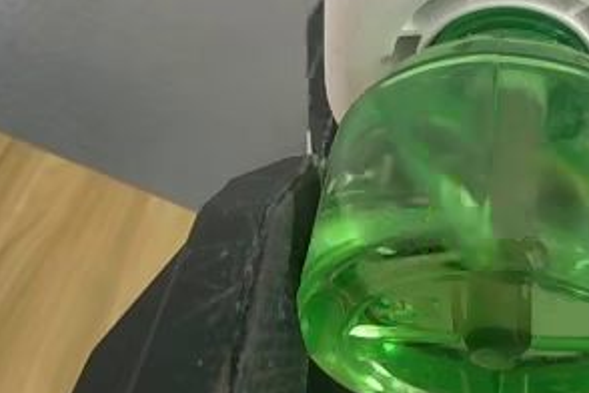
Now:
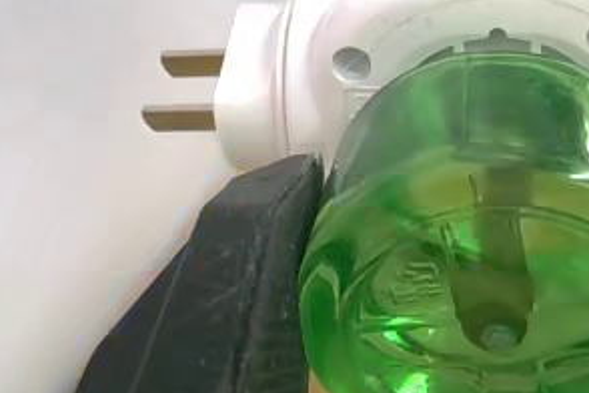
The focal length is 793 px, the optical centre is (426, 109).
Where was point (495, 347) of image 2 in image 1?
moved
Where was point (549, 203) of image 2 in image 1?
moved
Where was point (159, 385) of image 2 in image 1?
on the gripper
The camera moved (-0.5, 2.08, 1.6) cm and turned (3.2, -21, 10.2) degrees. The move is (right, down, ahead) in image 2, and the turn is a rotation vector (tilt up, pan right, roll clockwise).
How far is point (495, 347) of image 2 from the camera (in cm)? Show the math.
Same point in image 1: it moved, so can't triangulate
Estimated depth ≈ 8.7 cm
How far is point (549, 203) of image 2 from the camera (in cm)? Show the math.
Same point in image 1: it moved, so can't triangulate
Estimated depth ≈ 7.8 cm
